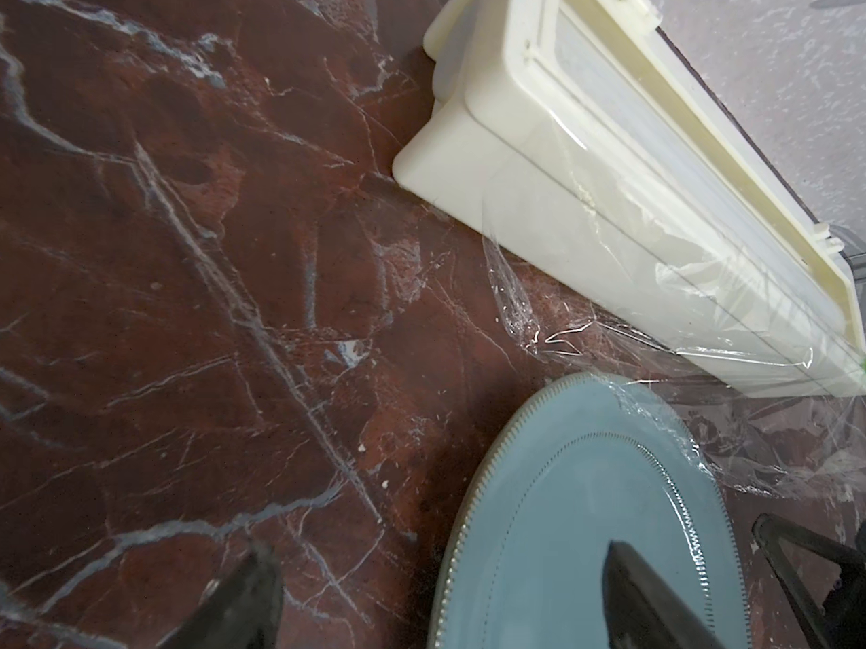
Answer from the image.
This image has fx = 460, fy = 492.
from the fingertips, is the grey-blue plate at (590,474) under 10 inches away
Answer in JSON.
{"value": true}
